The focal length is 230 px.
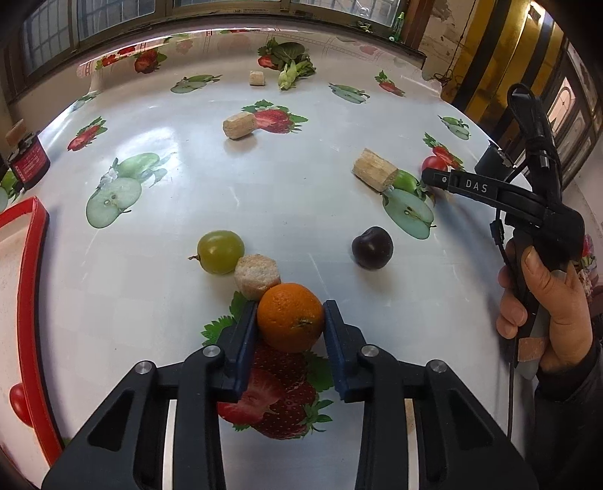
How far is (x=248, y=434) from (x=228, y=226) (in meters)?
0.13

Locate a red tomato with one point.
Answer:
(17, 403)

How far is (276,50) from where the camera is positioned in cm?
34.3

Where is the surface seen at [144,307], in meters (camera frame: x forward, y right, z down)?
(0.118, -0.088, 0.037)

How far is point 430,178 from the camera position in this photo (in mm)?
199

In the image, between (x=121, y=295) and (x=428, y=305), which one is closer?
(x=121, y=295)

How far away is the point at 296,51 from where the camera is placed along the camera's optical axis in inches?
12.97

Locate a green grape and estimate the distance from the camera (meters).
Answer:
(221,251), 0.123 meters

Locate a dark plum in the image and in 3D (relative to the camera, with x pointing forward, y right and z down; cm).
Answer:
(372, 248), at (13.9, 5.2, 0.0)

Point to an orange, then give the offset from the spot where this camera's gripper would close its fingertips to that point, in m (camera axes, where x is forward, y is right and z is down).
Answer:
[291, 317], offset (-0.029, 0.001, -0.003)

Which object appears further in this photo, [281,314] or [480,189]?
[480,189]

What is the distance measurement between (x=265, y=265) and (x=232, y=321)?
1.47 inches

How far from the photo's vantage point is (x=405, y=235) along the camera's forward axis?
17.6cm

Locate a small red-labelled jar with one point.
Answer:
[28,162]

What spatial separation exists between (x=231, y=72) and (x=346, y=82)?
0.23 m

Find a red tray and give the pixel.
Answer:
(32,298)

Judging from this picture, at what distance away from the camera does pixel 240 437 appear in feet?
0.30

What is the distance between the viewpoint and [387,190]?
0.661ft

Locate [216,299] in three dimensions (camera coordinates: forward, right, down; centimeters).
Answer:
(12.9, -4.3, 3.0)

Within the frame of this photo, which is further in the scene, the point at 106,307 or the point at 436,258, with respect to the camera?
the point at 436,258

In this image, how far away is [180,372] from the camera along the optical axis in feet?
0.22

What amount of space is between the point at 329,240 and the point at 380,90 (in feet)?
1.39

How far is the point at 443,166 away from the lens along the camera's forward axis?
8.12 inches
